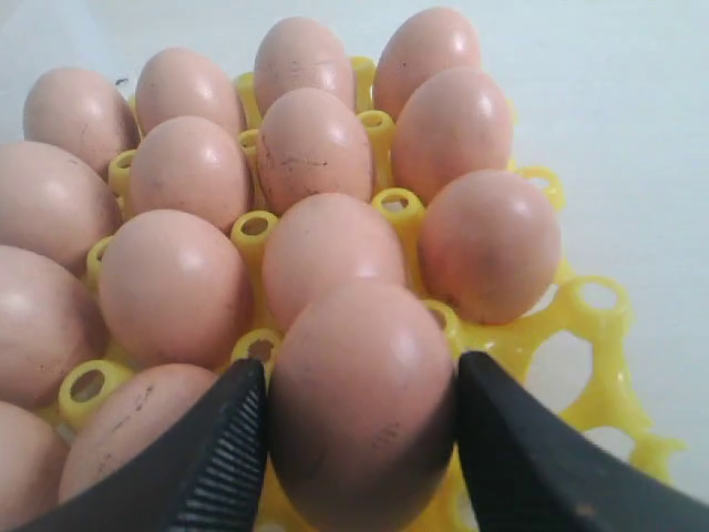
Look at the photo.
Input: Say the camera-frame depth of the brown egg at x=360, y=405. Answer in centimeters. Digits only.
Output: 9.8
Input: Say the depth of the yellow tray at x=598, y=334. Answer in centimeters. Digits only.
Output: 15.2
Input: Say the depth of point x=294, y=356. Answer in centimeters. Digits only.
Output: 10.8
